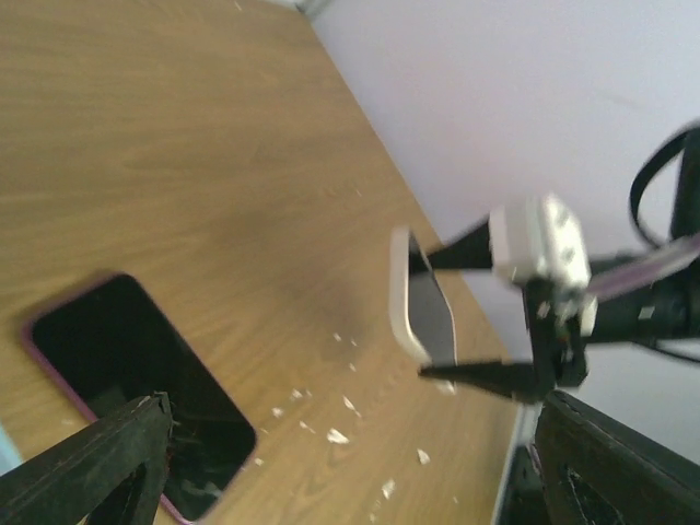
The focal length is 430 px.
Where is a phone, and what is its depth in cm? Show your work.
Position in the image: (111, 349)
Opposite edges: (69, 299), (227, 485)
Size in the image = sqrt((227 - 69)**2 + (485 - 299)**2) = 244 px
True size ~ 14.3 cm
Distance from the camera = focal length * true size / size in the image = 430 * 14.3 / 244 = 25.2 cm
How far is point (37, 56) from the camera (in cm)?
29.5
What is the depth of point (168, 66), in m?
0.391
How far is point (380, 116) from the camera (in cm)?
73.0
